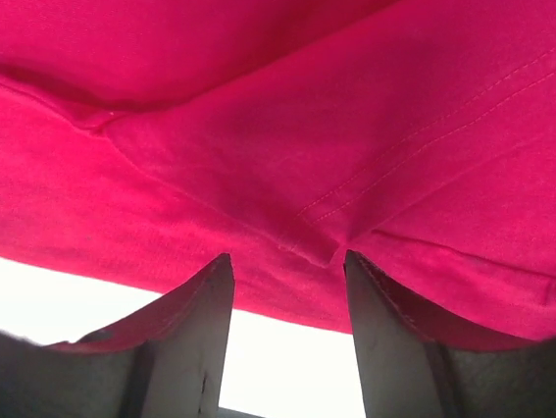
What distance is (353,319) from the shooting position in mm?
128

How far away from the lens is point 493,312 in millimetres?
160

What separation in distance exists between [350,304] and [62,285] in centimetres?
18.5

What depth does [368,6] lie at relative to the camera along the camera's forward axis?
113 millimetres

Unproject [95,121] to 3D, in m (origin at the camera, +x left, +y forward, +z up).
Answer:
(0.071, 0.151, 0.034)

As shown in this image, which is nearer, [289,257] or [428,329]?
[428,329]

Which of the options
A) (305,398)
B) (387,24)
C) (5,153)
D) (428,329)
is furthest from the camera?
(305,398)

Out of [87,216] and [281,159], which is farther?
[87,216]

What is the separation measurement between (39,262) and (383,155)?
7.32 inches

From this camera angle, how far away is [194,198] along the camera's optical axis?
161 mm

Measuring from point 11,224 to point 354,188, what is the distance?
0.559ft

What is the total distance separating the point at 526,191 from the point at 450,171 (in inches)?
1.08

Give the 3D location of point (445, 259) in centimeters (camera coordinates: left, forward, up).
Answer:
(-6.8, 15.2, -2.0)

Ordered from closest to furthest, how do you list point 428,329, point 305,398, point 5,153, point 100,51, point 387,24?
point 428,329 → point 387,24 → point 100,51 → point 5,153 → point 305,398

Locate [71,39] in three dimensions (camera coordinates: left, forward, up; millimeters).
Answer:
(75, 141, 61)

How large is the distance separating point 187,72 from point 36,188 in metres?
0.099

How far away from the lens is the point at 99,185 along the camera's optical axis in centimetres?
17.1

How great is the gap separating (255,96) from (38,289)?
19.9 centimetres

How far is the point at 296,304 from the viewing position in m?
0.182

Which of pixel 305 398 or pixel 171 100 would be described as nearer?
pixel 171 100

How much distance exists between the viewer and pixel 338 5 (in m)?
0.115

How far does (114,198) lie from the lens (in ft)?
0.568

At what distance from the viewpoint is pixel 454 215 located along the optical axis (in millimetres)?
142
